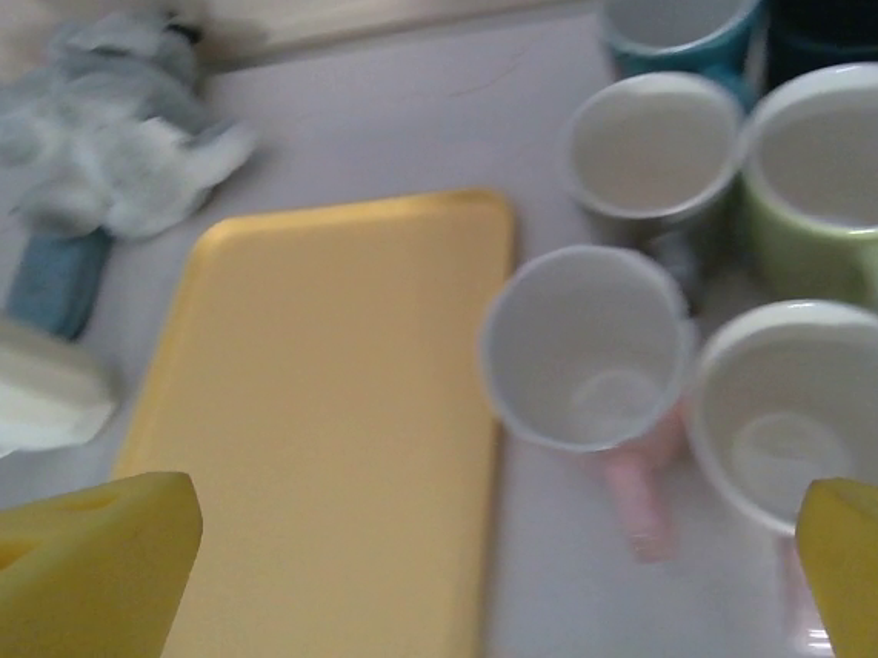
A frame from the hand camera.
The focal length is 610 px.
Q: Which would be the incorrect pick if the instruction was 'take the one on the left in this view', the handle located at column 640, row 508 or the grey plush toy?
(A) the grey plush toy
(B) the handle
A: B
Q: If one person said the mug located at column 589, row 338 is left of the grey plush toy and another said the grey plush toy is left of the mug, which claim would be right, the second claim or the first claim?
(A) the second claim
(B) the first claim
A: A
Q: Suppose the image is rotated 180 degrees. Which of the grey plush toy or the mug would end up nearer the top edge?
(A) the mug
(B) the grey plush toy
A: A
